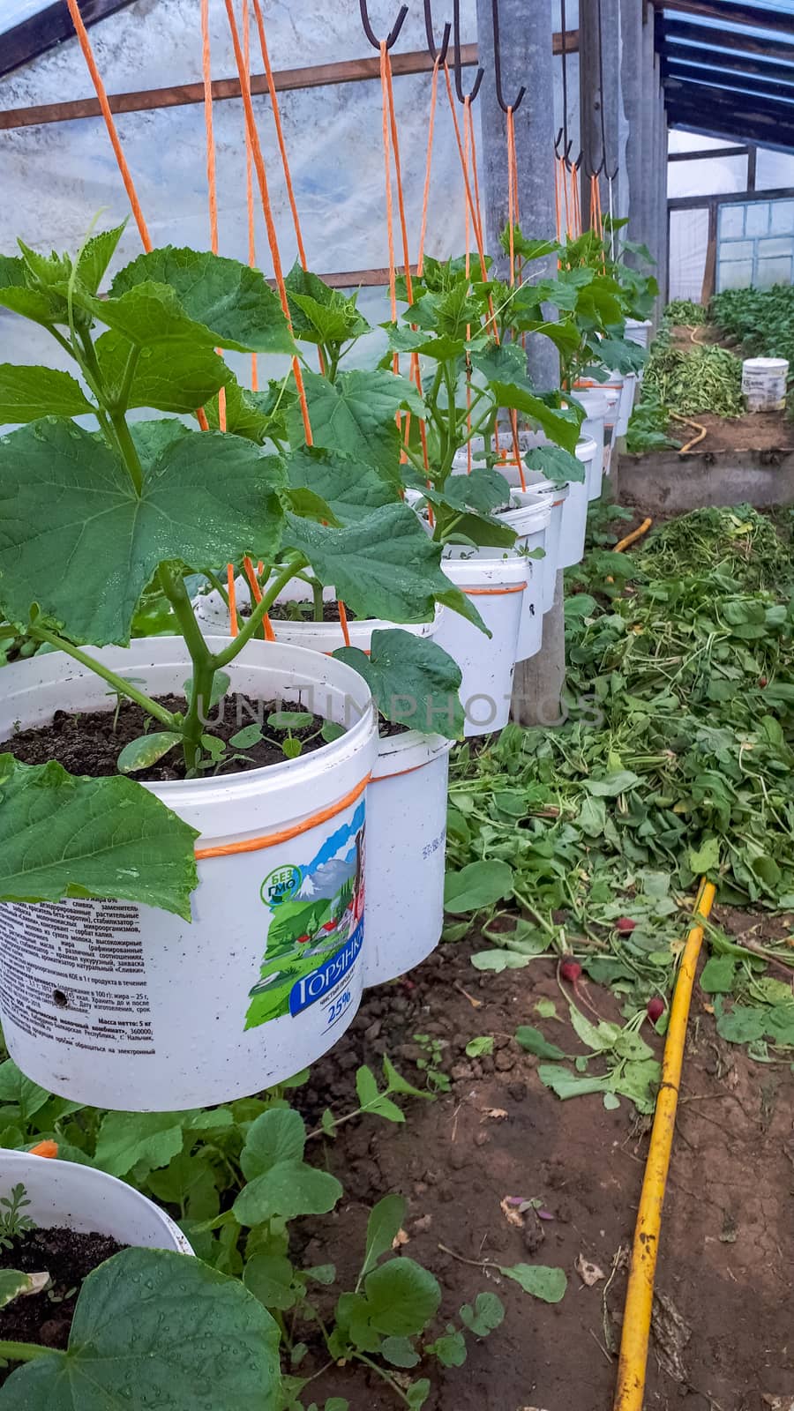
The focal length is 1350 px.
The white plastic bucket at <404, 854> and the bucket label at <311, 930>: which of them is farther from the lens? Answer in a sentence.
In terms of distance to the camera, between the white plastic bucket at <404, 854> and the bucket label at <311, 930> the larger belongs to the white plastic bucket.

Which one is more in the foreground, the spot at pixel <723, 1143> or the spot at pixel <204, 1042>? Answer in a sentence.
The spot at pixel <723, 1143> and the spot at pixel <204, 1042> differ in depth, and the closer of them is the spot at pixel <204, 1042>.

Tell me the distance between the bucket label at <311, 930> and the large green leaf at <382, 563>. Measure in mm. Answer in a sentence.
In the real scene, the bucket label at <311, 930> and the large green leaf at <382, 563> are separated by 213 mm, point to point.

Is the large green leaf at <382, 563> located more distant from the camera compared to the spot at pixel <20, 463>?
yes

